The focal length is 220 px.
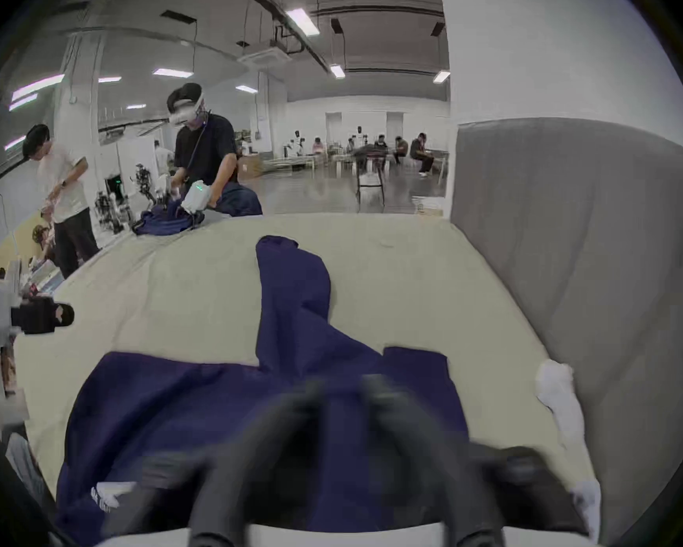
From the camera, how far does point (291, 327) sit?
326 millimetres

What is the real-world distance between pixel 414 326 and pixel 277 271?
0.930 feet

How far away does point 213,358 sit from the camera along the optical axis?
0.284 metres

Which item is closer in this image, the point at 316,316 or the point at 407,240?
the point at 316,316

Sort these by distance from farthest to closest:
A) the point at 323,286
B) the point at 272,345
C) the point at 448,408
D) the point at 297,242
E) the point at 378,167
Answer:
the point at 378,167 > the point at 297,242 > the point at 323,286 > the point at 272,345 > the point at 448,408

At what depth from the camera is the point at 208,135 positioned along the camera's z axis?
1003 mm

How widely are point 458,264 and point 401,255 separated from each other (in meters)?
0.145

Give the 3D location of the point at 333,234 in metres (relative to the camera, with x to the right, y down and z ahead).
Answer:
(-0.024, -0.118, 0.666)

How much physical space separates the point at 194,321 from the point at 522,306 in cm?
64.1

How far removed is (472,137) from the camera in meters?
0.529

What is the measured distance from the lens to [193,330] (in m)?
0.333

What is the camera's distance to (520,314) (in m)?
0.338

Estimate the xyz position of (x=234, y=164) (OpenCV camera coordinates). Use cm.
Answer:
(-60.5, -62.1, 108.0)

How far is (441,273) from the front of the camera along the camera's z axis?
0.465 meters

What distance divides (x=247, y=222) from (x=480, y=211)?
2.683 ft

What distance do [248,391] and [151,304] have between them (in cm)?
36.6

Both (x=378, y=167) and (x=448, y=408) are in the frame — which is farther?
(x=378, y=167)

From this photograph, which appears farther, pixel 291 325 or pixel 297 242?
pixel 297 242

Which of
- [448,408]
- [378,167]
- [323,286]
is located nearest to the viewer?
[448,408]

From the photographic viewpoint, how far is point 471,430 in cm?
18.6

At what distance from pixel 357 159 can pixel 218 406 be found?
2.889 metres

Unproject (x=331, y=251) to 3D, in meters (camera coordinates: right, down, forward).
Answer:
(-0.025, -0.057, 0.569)

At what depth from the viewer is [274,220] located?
81.2 centimetres
